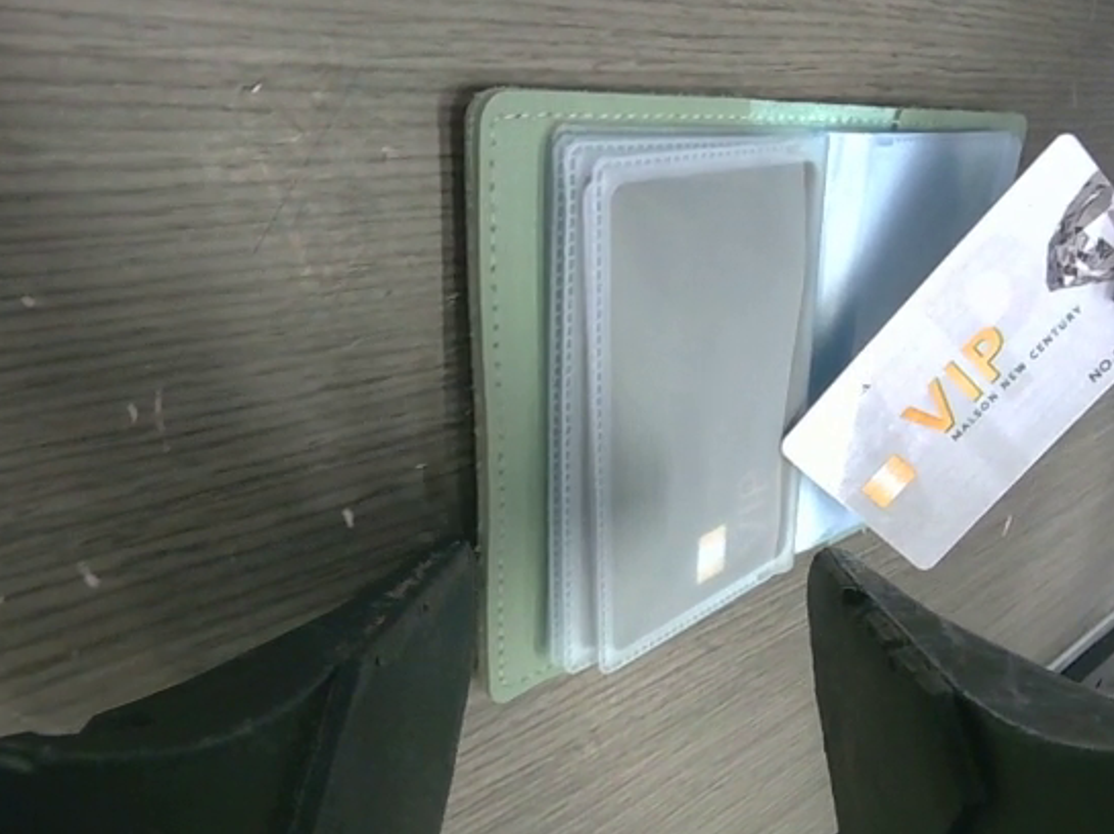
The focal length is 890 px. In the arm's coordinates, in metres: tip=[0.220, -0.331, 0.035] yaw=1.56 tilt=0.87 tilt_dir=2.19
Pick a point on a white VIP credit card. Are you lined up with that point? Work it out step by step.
White VIP credit card: at (959, 389)
Going straight down, the gripper lands at: (570, 525)
Offset right in the image ≈ 0.084 m
Offset up in the image ≈ 0.013 m
Image right, in the arm's axes = (cos(yaw), sin(yaw)) = (cos(1.56), sin(1.56)) = (0.011, 1.000)
Image up, in the arm's axes = (-sin(yaw), cos(yaw)) = (-1.000, 0.011)
Move = offset right × image right + offset up × image up = 0.084 × (0.011, 1.000) + 0.013 × (-1.000, 0.011) = (-0.012, 0.084) m
Target = tip + move = (0.220, -0.331) + (-0.012, 0.084) = (0.208, -0.247) m
Length of the move = √((-0.012)² + 0.084²) = 0.085 m
Lined up (within 0.02 m)? 0.085 ≥ 0.02, so no
